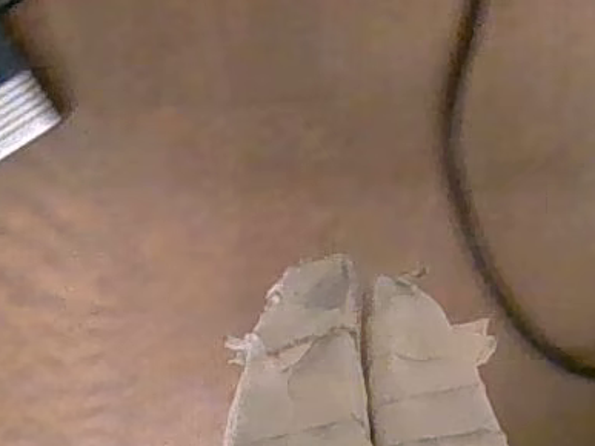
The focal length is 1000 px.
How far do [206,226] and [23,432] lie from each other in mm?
177

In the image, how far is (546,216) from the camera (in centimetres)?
61.1

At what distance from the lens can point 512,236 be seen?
61.1 centimetres

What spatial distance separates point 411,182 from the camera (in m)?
0.598

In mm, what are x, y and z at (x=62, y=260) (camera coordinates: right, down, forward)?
(-140, 23, 590)

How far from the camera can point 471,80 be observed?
1.932ft

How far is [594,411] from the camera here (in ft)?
2.114

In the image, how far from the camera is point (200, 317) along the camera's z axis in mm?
606

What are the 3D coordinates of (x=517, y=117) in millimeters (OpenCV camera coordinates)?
(127, -59, 596)

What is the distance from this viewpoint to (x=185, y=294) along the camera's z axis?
1.974 ft

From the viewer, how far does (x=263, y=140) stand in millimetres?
584

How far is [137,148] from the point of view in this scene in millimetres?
580

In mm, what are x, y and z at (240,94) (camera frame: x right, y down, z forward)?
(-33, -71, 577)
